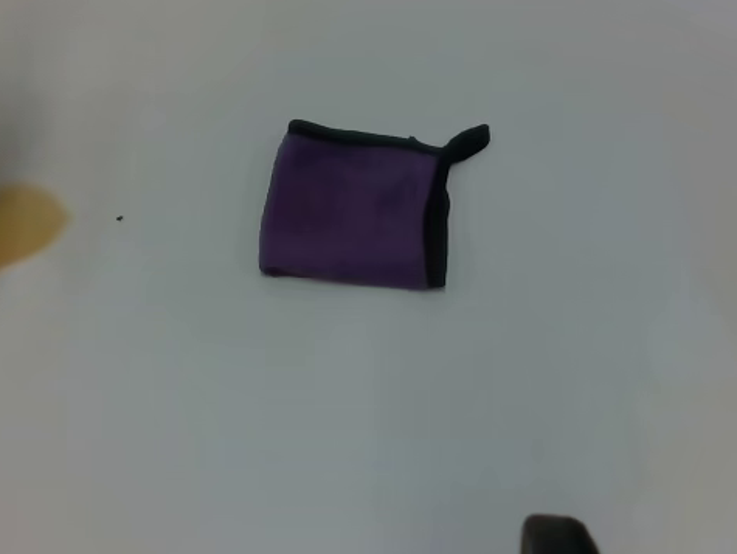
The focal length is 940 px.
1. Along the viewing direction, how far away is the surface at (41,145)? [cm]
about 63.1 cm
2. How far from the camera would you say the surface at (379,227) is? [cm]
about 58.1 cm
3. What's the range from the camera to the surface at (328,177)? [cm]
about 60.4 cm
